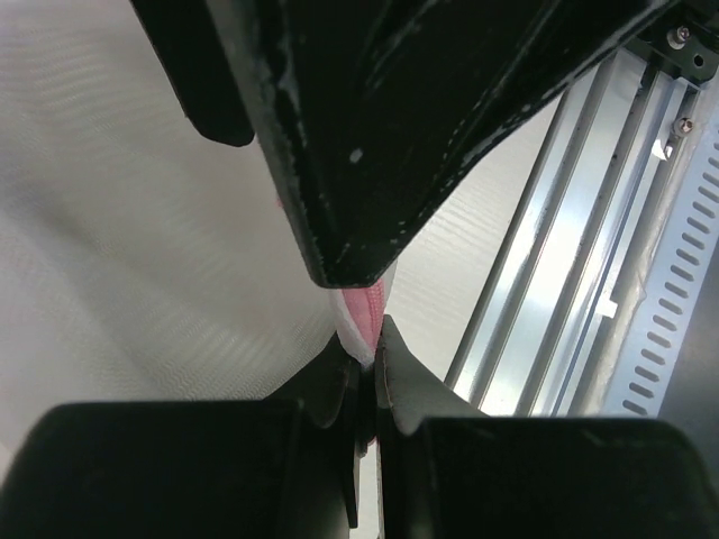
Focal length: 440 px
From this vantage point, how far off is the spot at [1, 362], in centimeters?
19.9 centimeters
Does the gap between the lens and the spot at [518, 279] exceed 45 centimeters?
no
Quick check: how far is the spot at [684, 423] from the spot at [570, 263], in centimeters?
12.4 centimeters
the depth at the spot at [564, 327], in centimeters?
25.1 centimeters
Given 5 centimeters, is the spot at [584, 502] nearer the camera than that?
yes
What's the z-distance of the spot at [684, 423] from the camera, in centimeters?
26.4 centimeters
